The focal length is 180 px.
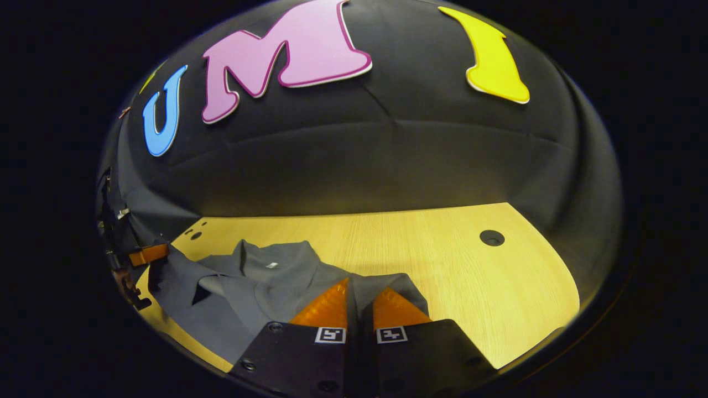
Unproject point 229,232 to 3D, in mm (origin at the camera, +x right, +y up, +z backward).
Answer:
(-380, -99, -434)

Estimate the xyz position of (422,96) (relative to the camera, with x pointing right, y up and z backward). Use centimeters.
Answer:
(10.6, 19.0, -21.5)

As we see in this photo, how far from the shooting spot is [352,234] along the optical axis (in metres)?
0.360

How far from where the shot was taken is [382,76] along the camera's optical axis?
0.199m

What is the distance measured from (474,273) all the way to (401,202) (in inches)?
9.04

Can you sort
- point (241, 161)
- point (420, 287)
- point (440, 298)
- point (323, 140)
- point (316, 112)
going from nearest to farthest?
point (440, 298) < point (420, 287) < point (316, 112) < point (323, 140) < point (241, 161)

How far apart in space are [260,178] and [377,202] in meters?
0.274

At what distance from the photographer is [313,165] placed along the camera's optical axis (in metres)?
0.329

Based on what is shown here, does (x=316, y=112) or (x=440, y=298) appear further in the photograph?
(x=316, y=112)

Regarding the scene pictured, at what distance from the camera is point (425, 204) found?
1.246 ft

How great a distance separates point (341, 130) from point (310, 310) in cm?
28.3

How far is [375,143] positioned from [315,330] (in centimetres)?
29.6

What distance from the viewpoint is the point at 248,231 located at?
16.74 inches

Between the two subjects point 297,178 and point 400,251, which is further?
point 297,178

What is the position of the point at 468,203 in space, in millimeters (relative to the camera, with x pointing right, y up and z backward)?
(274, 0, -365)

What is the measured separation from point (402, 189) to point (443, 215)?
4.66 inches

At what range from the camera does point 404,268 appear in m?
0.258

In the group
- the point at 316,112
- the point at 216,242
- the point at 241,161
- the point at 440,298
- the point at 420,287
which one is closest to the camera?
the point at 440,298

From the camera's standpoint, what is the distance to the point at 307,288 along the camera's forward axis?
0.235 m

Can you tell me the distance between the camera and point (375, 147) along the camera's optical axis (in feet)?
0.960

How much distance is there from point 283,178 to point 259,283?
24.6 centimetres

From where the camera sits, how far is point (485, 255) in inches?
9.18
